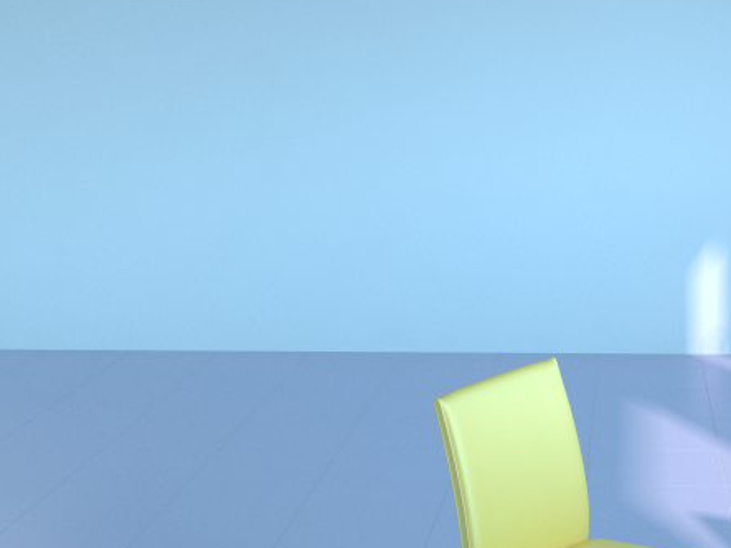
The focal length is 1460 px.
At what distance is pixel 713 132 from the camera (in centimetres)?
553

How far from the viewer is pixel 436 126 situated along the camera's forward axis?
5718 millimetres

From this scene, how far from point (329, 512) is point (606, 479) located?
2.65ft

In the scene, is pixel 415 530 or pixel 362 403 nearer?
pixel 415 530

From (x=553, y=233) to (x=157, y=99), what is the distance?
1.69m

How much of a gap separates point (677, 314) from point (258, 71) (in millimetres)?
1904

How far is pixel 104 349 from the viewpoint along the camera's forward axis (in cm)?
620

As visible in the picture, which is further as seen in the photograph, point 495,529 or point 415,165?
point 415,165

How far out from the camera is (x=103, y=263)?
20.1ft

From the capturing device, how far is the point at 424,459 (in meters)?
4.44

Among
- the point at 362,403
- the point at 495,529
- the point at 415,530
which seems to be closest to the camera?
the point at 495,529

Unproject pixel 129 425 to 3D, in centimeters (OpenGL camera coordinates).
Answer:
(-80, -51, -500)

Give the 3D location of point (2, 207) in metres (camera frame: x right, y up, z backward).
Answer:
(-1.53, 0.28, -6.19)

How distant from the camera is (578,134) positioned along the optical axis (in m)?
5.62

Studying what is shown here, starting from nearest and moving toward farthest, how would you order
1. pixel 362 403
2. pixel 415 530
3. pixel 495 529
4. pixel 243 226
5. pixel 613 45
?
pixel 495 529, pixel 415 530, pixel 362 403, pixel 613 45, pixel 243 226

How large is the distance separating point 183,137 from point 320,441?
1769mm

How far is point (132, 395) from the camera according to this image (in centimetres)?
540

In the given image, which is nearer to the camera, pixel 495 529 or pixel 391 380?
pixel 495 529

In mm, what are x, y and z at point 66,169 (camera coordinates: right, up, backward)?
(-1238, 435, -6094)

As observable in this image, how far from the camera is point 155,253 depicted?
6067 mm

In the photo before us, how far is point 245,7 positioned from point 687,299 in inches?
82.1

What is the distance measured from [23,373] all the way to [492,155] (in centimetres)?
204

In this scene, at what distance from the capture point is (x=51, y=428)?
500 cm
